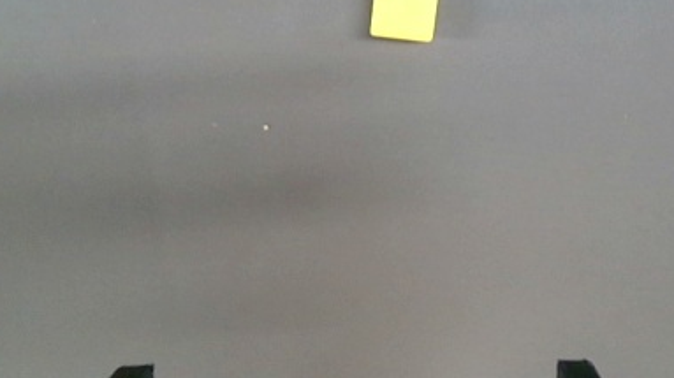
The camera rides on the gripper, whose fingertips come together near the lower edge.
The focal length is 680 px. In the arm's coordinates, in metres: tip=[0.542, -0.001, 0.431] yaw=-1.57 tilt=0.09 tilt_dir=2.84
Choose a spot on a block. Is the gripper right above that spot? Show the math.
Block: pixel (405, 6)
Going straight down, the gripper lands at: (397, 96)
Offset right in the image ~ 0.008 m
Offset up in the image ~ 0.078 m
Image right, in the arm's axes = (cos(yaw), sin(yaw)) = (cos(-1.57), sin(-1.57)) = (0.001, -1.000)
Image up, in the arm's axes = (-sin(yaw), cos(yaw)) = (1.000, 0.001)
Move = offset right * image right + offset up * image up = 0.008 * (0.001, -1.000) + 0.078 * (1.000, 0.001) = (0.078, -0.008) m
Goal = tip + move = (0.542, -0.001) + (0.078, -0.008) = (0.620, -0.009) m
Length of the move = sqrt(0.078**2 + (-0.008)**2) = 0.078 m
Lined up (within 0.02 m)? 0.078 >= 0.02, so no
